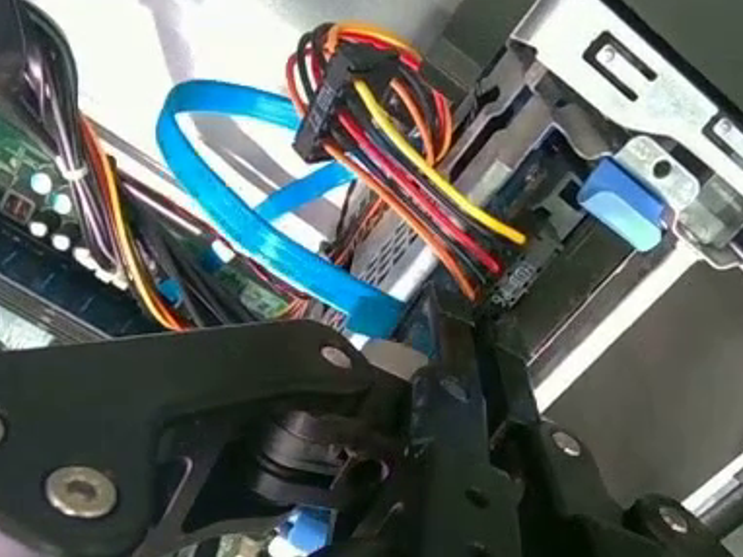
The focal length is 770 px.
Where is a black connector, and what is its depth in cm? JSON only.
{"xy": [366, 63], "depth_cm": 14.5}
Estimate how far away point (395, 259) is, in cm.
18.4
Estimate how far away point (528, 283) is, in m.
0.158
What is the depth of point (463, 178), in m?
0.170
